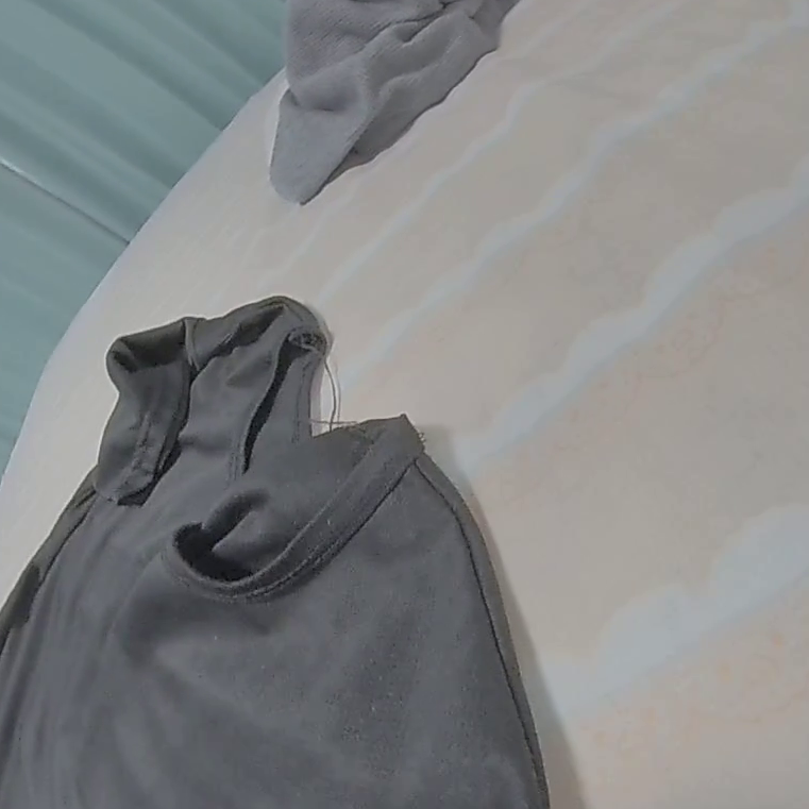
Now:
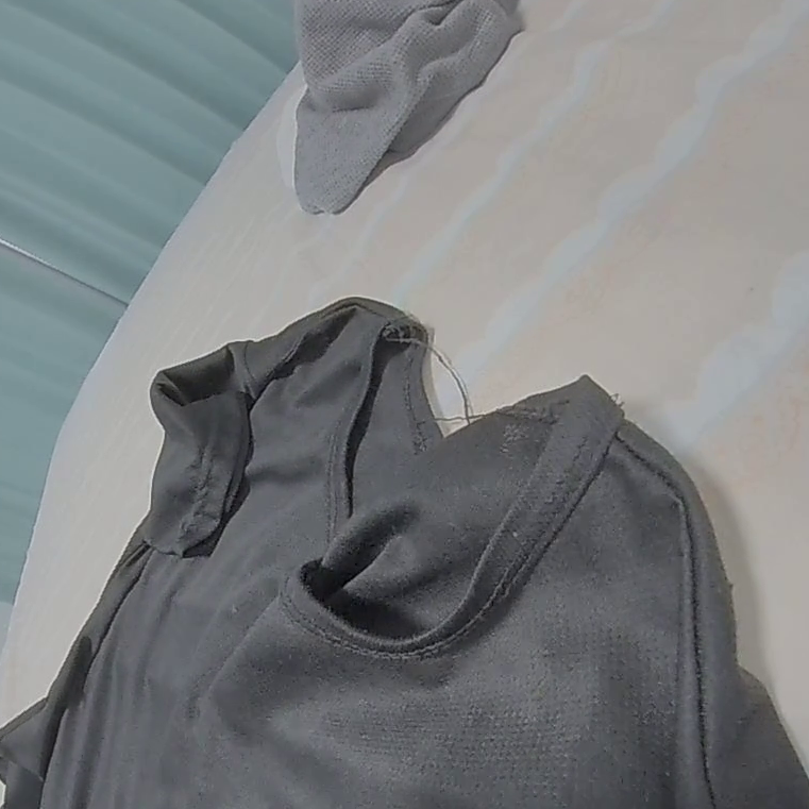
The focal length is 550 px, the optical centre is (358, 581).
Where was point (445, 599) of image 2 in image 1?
[269, 566]
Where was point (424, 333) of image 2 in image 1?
[324, 341]
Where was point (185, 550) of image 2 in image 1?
[121, 499]
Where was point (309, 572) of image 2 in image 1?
[185, 534]
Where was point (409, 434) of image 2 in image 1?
[292, 428]
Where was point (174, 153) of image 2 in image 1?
[198, 98]
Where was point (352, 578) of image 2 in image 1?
[218, 541]
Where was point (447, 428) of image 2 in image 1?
[316, 429]
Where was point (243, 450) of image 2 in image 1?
[180, 417]
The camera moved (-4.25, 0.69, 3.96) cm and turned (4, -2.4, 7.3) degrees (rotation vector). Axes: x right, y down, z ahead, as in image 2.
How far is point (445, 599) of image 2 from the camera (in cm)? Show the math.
Match in image 1: (269, 566)
Lens distortion: small
With the camera's turn undone = (269, 566) rotated by (-4, 2.4, -7.3) degrees = (294, 614)
Shift in x = 294 - 445 = -151 px
Pixels from centre = 294 - 358 = -64 px
Depth = (focal length × move right - pixels from centre × move ahead) / shift = (550 × (-4.25) - (-64) × 3.96) / (-151) = (-2337.5 - (-253.44)) / (-151) = -2084.06 / (-151) = 13.8 cm
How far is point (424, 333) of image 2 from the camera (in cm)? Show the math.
Match in image 1: (324, 341)
Lens distortion: too large to triangulate
Depth ≈ 20.3 cm
